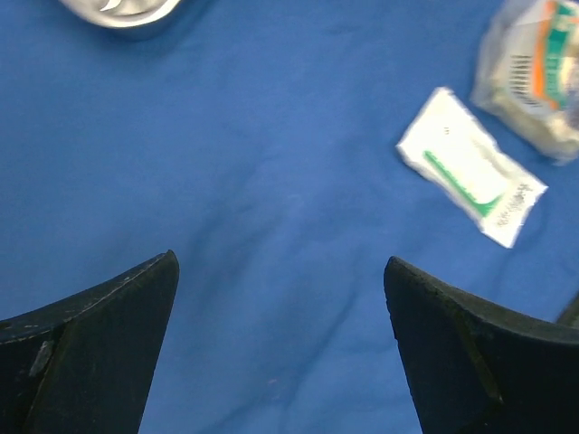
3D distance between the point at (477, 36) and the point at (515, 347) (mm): 257
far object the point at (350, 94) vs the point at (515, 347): point at (350, 94)
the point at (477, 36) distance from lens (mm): 248
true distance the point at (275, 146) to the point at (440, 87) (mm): 125
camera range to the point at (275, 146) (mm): 226
